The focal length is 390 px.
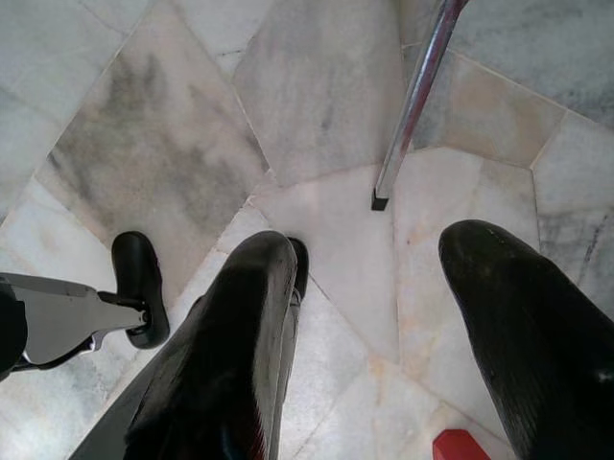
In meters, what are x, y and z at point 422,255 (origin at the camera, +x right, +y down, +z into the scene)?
(0.191, 0.048, 0.647)

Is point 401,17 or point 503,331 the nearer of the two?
point 503,331

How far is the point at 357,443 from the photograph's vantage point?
67.0 centimetres

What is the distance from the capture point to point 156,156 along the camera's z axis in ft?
2.07

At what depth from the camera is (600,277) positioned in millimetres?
654

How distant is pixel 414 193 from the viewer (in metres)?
0.64

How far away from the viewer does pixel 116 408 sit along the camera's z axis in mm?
142

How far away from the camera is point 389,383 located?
0.66 meters

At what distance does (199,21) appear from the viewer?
2.027 ft

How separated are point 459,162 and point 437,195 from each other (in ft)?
0.21

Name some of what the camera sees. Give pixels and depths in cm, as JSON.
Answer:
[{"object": "marble floor", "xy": [316, 86], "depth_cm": 62.7}]

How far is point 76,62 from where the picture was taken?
62.0cm

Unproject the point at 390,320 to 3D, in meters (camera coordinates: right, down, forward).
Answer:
(0.139, 0.159, 0.654)

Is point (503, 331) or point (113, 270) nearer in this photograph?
point (503, 331)

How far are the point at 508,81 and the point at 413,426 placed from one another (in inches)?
23.76

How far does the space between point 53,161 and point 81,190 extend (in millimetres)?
64

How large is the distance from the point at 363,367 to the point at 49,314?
1.557 feet

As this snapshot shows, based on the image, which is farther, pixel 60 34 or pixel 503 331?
pixel 60 34
